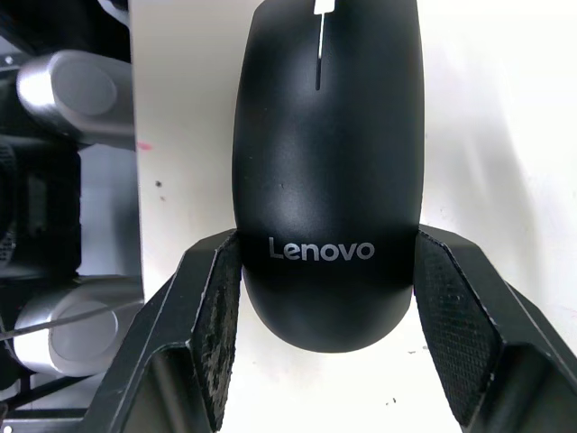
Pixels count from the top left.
> Find the distance between pixel (221, 329) and the camera.
A: 140mm
B: 70mm
C: 35mm
B: 70mm
> What's the distance to pixel (280, 36) from the camera position?
A: 135mm
B: 87mm
B: 87mm
> I need the actual distance from pixel (221, 329) to pixel (117, 330), not the on-screen one.
A: 243mm
B: 173mm
C: 476mm
D: 340mm
D: 340mm
